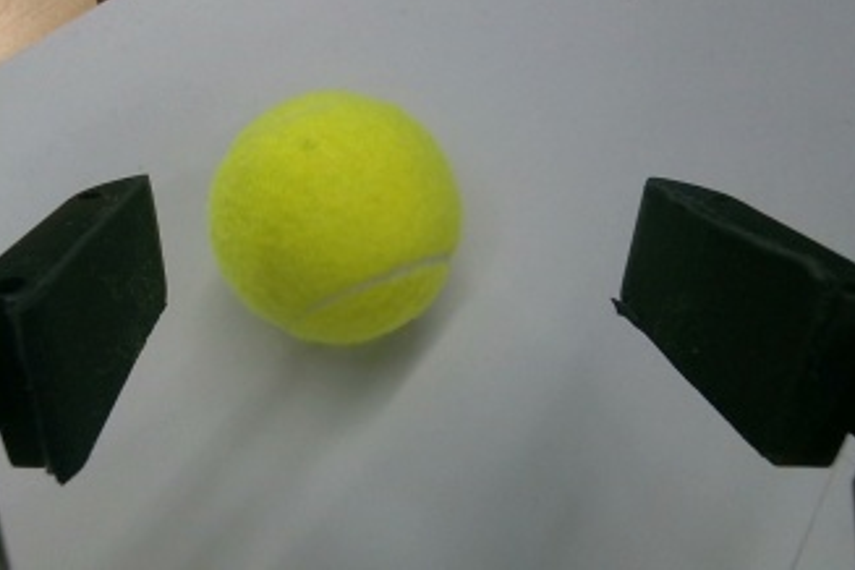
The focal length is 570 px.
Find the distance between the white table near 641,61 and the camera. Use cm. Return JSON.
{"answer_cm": 24.0}

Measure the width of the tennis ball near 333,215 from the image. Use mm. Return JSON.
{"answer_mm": 62}

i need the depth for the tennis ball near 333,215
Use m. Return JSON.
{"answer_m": 0.125}

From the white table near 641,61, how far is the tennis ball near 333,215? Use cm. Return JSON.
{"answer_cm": 18.6}

